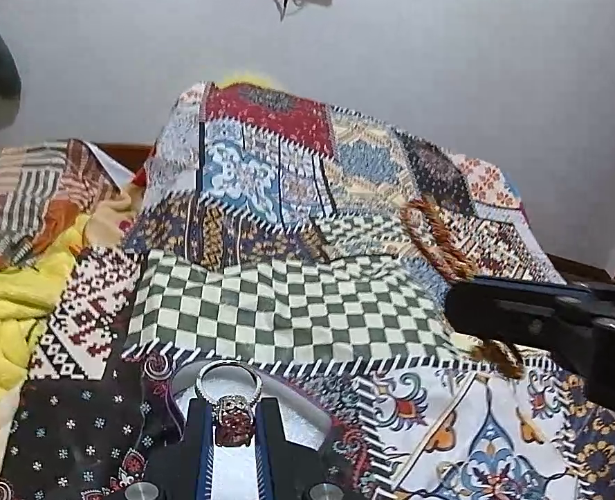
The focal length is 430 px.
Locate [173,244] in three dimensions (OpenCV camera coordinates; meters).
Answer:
(-0.149, -0.008, 0.463)

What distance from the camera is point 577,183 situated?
175.1cm

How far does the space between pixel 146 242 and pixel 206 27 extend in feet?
3.63

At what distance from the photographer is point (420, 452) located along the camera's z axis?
261mm

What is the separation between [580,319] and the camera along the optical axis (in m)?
0.09

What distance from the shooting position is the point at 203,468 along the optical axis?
0.266 feet

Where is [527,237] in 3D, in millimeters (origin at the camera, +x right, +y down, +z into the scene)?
(443, -38, 774)

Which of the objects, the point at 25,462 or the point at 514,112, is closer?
the point at 25,462

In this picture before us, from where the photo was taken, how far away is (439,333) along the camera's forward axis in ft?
1.13

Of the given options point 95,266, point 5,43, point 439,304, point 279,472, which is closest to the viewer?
point 279,472

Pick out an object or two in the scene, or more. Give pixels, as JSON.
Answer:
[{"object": "ring", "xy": [230, 390]}]

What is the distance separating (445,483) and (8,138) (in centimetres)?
179.8

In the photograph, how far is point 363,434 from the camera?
0.876 ft

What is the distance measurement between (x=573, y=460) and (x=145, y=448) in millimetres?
349

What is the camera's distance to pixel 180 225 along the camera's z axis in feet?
1.59

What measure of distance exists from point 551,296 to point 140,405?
0.23 m

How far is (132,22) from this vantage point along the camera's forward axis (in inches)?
48.38

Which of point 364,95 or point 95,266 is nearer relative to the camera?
point 95,266
